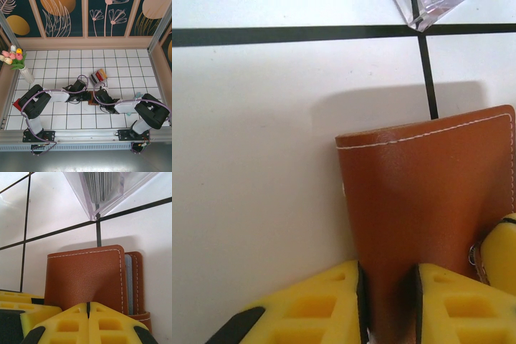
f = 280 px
In the hand cam, gripper up or down to aim squarely at the tiles @ (252, 179)? -> Up.
Can you tell me how I should move the hand, sideways, vertically and forward or back, to get to the folded holder @ (432, 193), in centimetres? -> Right 1.2 cm / up 2.8 cm / forward 0.7 cm.
For the tiles @ (252, 179), what's the left/right correction for the gripper, in centimetres? -> Left 3.7 cm.
